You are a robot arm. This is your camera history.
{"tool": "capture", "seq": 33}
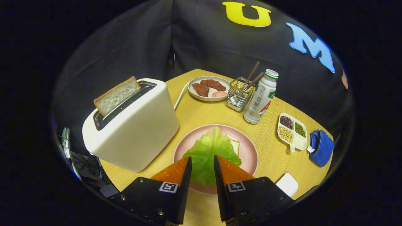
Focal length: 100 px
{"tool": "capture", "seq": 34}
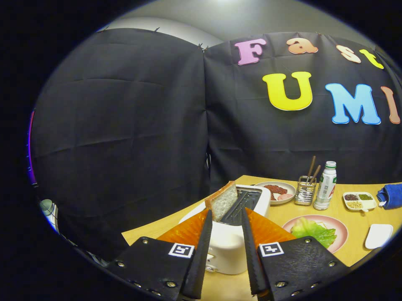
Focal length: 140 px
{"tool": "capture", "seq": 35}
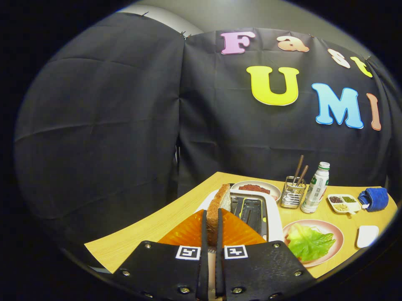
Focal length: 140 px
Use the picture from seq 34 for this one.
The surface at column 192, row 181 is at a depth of 89.0 cm.
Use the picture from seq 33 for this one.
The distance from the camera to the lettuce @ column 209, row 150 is 19.8 cm.
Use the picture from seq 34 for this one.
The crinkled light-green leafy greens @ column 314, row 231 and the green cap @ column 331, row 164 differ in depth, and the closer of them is the crinkled light-green leafy greens.
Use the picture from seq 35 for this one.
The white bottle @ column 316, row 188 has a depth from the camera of 27.9 cm.
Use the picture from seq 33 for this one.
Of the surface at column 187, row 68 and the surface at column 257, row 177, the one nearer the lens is the surface at column 257, row 177.
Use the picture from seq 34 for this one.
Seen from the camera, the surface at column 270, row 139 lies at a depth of 71.9 cm.
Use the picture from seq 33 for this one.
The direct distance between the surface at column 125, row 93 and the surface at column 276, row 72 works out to 68.9 cm.
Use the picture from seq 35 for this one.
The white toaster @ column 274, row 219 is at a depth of 13.2 cm.
